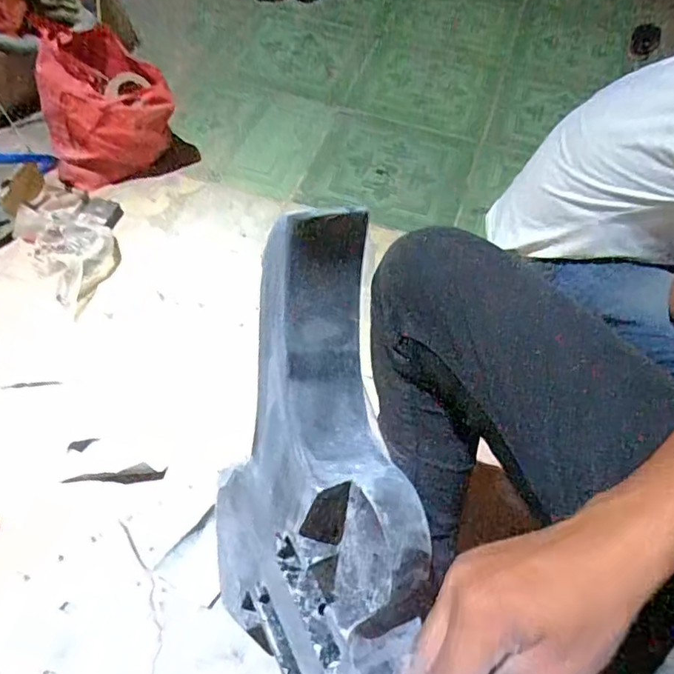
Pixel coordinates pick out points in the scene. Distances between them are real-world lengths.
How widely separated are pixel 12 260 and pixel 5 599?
896mm

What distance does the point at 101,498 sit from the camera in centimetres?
58.8

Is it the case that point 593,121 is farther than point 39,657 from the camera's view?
Yes

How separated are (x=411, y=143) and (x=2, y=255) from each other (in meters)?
0.951

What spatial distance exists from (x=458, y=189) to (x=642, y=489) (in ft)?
3.826

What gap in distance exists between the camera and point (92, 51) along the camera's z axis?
4.229 ft

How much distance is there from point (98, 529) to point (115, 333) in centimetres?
67.5

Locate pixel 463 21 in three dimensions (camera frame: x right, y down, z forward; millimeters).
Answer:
(375, -930, 1707)

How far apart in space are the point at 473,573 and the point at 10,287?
1.207 m

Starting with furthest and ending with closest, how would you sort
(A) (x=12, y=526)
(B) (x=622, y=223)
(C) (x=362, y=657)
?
(B) (x=622, y=223), (A) (x=12, y=526), (C) (x=362, y=657)

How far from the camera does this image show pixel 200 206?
53.75 inches

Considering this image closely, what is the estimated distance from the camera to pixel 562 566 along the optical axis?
0.871 feet

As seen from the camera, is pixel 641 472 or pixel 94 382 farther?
pixel 94 382

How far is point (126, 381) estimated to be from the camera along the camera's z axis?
1144mm

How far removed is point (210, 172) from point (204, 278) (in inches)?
12.38

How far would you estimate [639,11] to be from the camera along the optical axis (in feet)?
5.735

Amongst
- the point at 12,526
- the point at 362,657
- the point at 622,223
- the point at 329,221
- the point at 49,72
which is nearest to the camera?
the point at 329,221

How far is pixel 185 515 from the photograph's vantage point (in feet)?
1.835

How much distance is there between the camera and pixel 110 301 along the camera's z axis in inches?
48.48

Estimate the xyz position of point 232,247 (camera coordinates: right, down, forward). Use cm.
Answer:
(-23.1, -20.2, 134.4)

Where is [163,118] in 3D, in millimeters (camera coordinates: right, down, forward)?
(-372, -473, 1315)

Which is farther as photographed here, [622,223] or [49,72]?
[49,72]

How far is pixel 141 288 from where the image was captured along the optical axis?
4.085 feet
